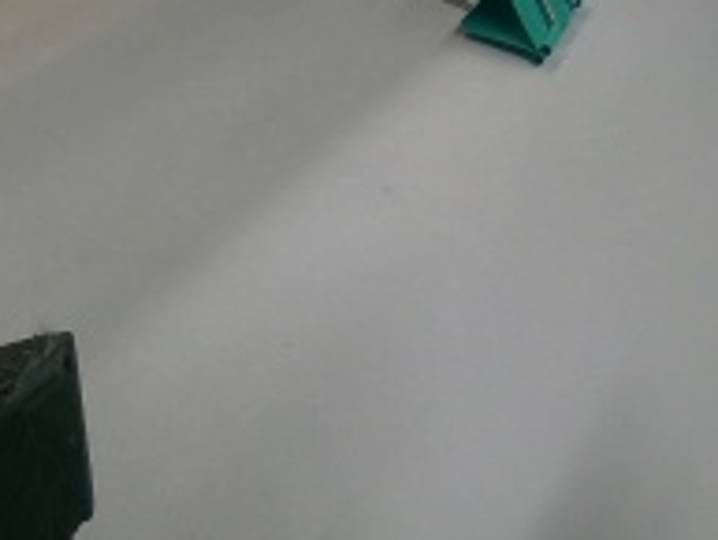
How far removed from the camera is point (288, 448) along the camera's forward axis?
0.150m

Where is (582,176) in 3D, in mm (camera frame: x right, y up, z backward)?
(58, 24, -206)

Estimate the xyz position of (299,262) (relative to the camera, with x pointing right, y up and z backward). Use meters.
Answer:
(-0.013, 0.001, -0.180)

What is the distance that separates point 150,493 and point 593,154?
0.140 m

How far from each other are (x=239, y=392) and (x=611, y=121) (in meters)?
0.131

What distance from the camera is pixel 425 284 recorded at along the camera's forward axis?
7.03 inches

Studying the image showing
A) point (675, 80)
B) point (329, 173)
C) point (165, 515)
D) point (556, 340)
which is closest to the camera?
point (165, 515)

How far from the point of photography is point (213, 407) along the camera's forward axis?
155 millimetres

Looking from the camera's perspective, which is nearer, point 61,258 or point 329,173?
point 61,258

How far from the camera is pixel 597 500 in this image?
14.7 cm

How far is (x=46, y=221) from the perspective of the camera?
183 millimetres

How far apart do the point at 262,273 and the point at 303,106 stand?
0.059 m

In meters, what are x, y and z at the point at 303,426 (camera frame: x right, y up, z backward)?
(-0.010, -0.030, -0.153)

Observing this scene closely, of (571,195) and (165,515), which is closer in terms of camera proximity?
(165,515)

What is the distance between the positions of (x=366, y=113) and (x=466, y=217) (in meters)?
0.044

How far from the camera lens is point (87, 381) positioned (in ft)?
0.505

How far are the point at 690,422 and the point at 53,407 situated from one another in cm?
12.9

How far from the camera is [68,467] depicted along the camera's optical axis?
0.077m

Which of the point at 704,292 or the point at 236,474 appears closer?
the point at 236,474

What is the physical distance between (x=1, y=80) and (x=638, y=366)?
0.172 metres

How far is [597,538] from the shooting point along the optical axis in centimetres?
14.2

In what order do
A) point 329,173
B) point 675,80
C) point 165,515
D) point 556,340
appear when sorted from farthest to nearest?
1. point 675,80
2. point 329,173
3. point 556,340
4. point 165,515

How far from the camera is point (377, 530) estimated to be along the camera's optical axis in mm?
140
